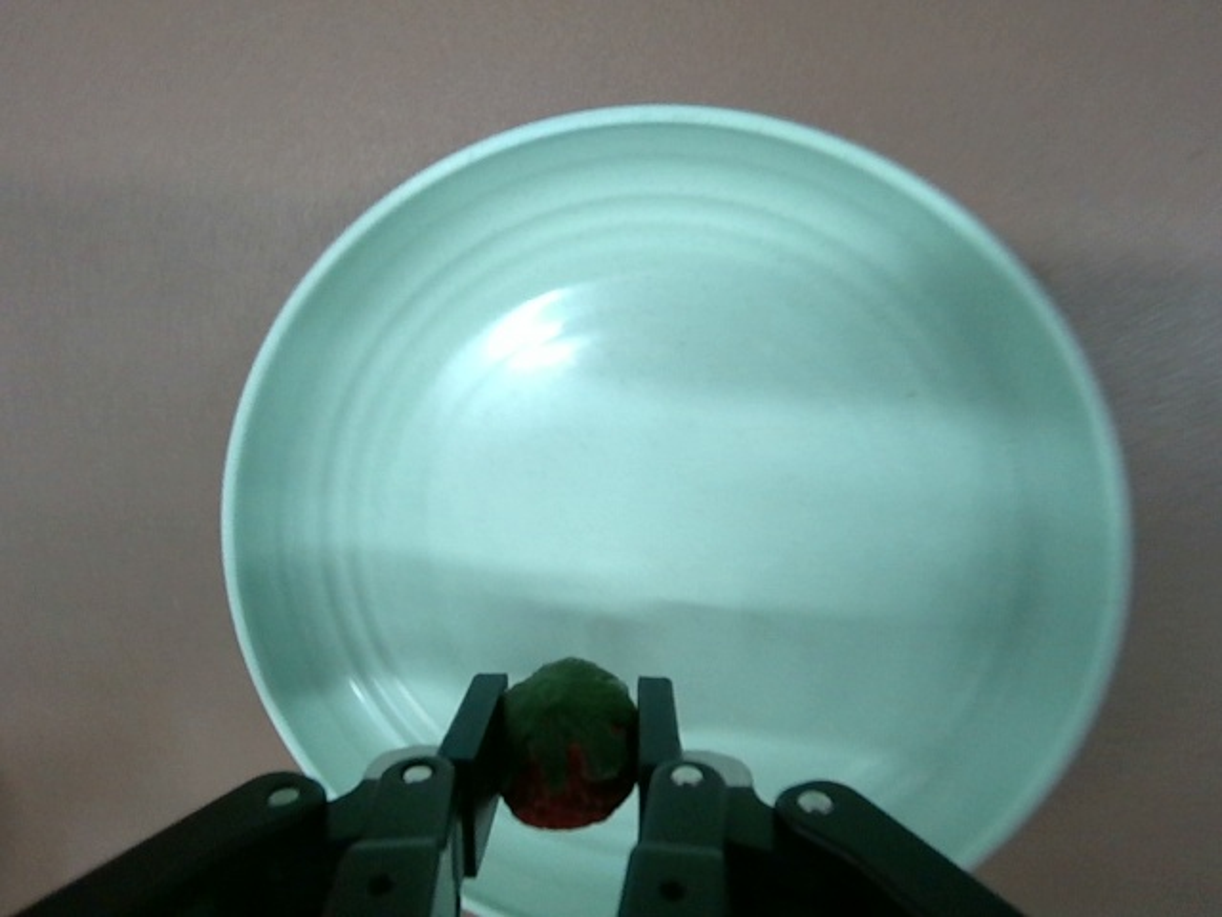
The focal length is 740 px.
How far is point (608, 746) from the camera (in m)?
0.134
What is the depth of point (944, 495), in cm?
17.2
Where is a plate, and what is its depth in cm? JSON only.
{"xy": [764, 440], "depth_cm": 17.6}
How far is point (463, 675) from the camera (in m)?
0.196
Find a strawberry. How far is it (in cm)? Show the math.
Pixel: (569, 751)
Endpoints: (566, 830), (572, 658)
Size in pixels = √((572 − 566)² + (830 − 658)²) = 172 px
Physical size ≈ 3.1 cm
Depth = focal length × physical size ÷ size in pixels = 740 × 3.1 ÷ 172 = 13.3 cm
